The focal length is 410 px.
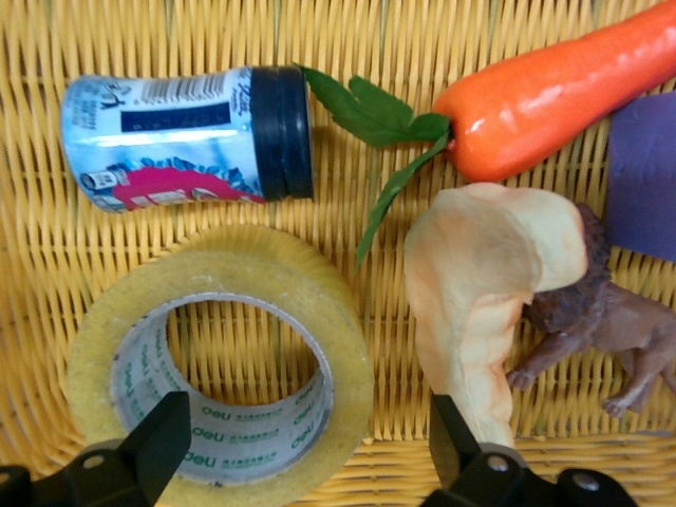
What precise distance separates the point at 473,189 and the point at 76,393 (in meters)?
0.158

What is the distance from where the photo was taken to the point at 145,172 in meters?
0.135

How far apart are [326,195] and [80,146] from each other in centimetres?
9.4

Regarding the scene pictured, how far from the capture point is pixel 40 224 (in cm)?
18.4

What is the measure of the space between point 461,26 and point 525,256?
112 millimetres

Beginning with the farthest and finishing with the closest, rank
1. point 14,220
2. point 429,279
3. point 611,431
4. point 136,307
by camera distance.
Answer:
point 611,431 → point 14,220 → point 429,279 → point 136,307

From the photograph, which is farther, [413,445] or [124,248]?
[413,445]

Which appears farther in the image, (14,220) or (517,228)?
(14,220)

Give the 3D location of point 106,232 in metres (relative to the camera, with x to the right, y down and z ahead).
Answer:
(-0.107, -0.010, 0.185)

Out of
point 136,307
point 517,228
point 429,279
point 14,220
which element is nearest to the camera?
point 517,228

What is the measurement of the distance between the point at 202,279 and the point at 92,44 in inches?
4.36

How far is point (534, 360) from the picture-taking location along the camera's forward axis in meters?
0.174

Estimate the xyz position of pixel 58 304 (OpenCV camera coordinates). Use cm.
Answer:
(-13.6, 2.4, 19.5)

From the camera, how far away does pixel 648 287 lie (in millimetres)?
197

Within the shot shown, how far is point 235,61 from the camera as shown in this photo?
0.170m

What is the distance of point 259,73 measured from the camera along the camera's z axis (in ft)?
0.444

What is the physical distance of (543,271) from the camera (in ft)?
0.344

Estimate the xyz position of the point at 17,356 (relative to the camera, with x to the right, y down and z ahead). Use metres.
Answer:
(-0.151, 0.048, 0.190)

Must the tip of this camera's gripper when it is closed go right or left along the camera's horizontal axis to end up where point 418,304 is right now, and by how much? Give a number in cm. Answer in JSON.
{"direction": "right", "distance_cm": 4.5}

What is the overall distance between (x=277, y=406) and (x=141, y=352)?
7.3cm

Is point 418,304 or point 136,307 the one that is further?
point 418,304

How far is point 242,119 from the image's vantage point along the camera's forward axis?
130mm

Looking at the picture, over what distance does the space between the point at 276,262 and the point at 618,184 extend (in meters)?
0.150

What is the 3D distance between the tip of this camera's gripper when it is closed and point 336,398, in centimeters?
1.4

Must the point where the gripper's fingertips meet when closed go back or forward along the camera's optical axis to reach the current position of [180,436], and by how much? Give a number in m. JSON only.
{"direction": "back", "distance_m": 0.021}

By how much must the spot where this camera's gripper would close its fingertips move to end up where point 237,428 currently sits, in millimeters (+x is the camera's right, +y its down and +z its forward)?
(-39, 23, 30)

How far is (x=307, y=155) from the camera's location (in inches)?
5.43
